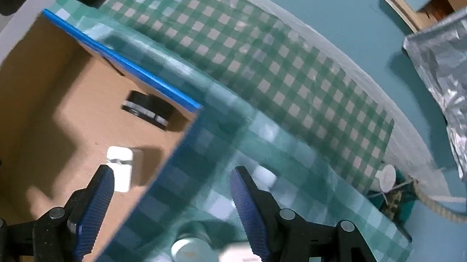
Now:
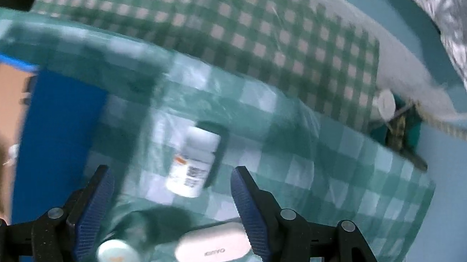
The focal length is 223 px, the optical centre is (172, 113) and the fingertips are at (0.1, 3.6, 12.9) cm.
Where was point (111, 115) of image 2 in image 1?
[199, 144]
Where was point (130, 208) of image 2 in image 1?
[192, 217]
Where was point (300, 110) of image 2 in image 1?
[327, 168]
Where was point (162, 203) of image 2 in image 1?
[219, 218]
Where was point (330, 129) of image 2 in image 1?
[343, 187]
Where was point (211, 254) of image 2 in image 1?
[247, 261]
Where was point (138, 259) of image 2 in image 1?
[206, 256]
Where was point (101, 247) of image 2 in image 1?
[176, 243]
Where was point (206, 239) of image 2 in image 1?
[246, 249]
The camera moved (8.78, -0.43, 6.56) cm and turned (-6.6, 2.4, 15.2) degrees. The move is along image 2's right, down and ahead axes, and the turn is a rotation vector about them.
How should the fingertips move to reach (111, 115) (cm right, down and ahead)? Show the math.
In image 1: (199, 144)
Lens distortion: small
Corrected for the turn = (199, 144) rotated by (6.6, -2.4, -15.2) degrees = (193, 112)
Parallax in x = 193 - 111 = 82 px
Pixels from centre = 193 - 172 = 21 px
Depth = (focal length * move right - pixels from centre * move ahead) / parallax = (223 * 8.78 - 21 * 6.56) / 82 = (1957.94 - 137.76) / 82 = 1820.18 / 82 = 22.2 cm
Right of the camera = (x - centre x) * depth / focal length = (111 - 172) * 22.2 / 223 = -6.1 cm
Down from the camera = (y - centre y) * depth / focal length = (115 - 113) * 22.2 / 223 = 0.2 cm
Offset = (right, down, depth) - fingertips = (-6.1, 0.2, 22.2) - (0.1, 3.6, 12.9) = (-6.2, -3.4, 9.3) cm
Between the fingers? no
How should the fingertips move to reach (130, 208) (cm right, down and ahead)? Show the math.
In image 1: (192, 217)
Lens distortion: too large to triangulate
Estimated depth: about 21.1 cm
Right of the camera: about -4.3 cm
Down from the camera: about 9.7 cm
Offset = (right, down, depth) - fingertips = (-4.3, 9.7, 21.1) - (0.1, 3.6, 12.9) = (-4.4, 6.1, 8.2) cm
Between the fingers? no
